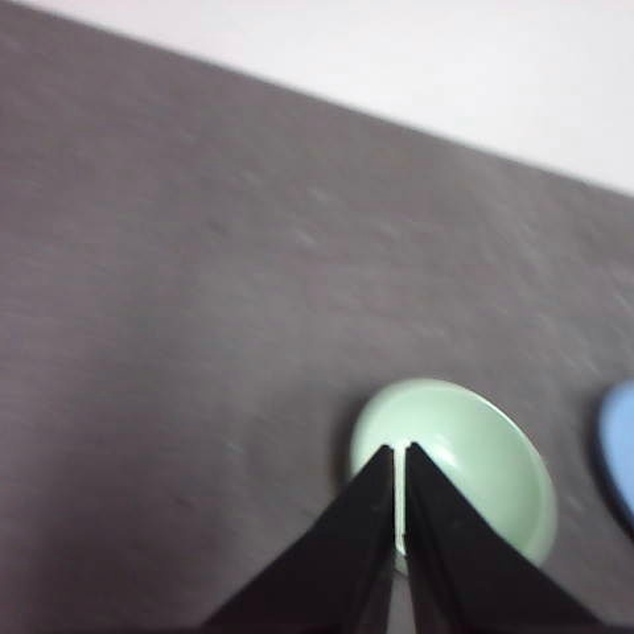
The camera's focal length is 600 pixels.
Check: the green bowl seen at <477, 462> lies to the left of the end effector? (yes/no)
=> no
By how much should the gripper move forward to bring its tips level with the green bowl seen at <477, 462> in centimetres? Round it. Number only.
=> 26
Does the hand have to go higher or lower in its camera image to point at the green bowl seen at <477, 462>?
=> down
